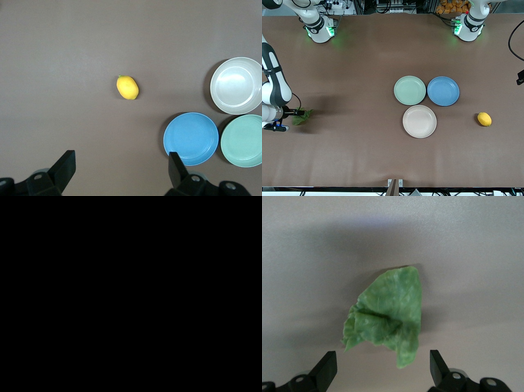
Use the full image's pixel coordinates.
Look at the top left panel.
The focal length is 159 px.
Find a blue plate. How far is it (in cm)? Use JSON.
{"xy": [190, 138], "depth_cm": 58.0}
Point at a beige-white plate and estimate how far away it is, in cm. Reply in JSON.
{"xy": [237, 85], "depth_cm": 55.1}
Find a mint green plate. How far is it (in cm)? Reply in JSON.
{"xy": [244, 141], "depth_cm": 57.9}
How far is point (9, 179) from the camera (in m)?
0.102
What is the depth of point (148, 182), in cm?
60.6
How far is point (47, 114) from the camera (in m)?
0.573
